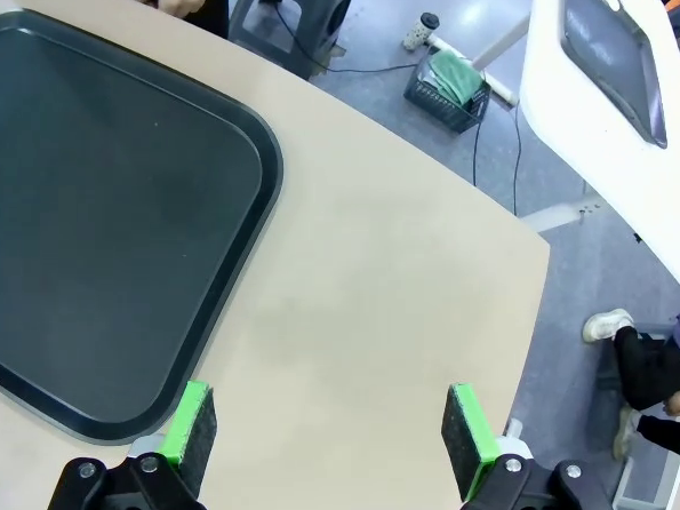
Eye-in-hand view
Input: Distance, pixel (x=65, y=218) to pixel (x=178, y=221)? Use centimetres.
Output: about 8.5 cm
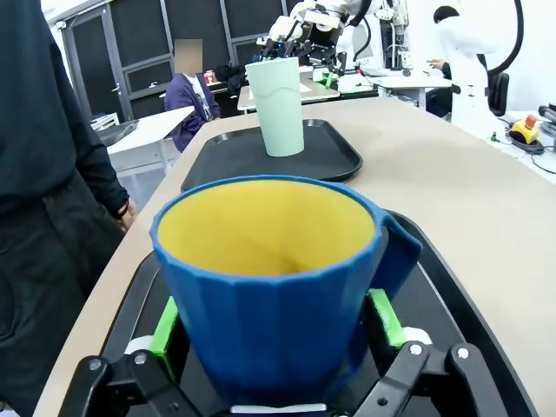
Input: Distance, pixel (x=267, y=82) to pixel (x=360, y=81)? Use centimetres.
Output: about 150.4 cm
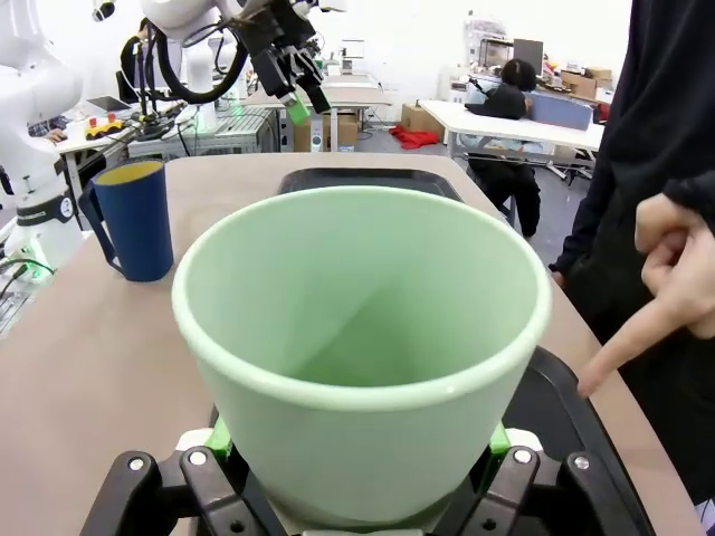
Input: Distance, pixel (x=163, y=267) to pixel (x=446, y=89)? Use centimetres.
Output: about 471.0 cm
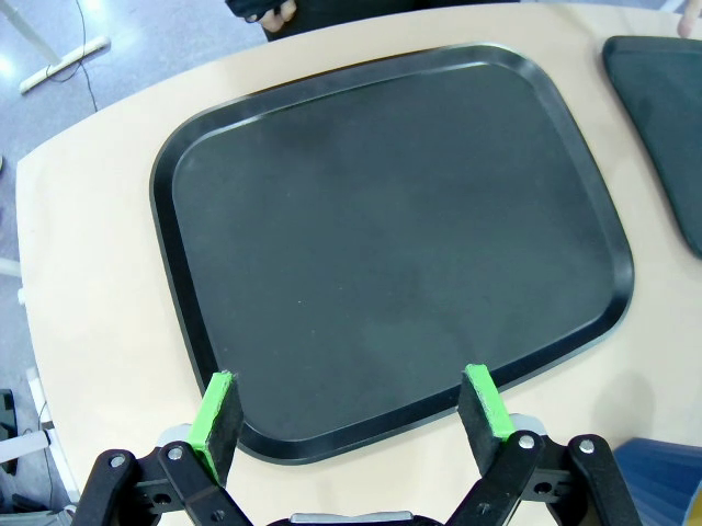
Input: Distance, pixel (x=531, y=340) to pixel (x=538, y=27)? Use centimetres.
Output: about 30.7 cm
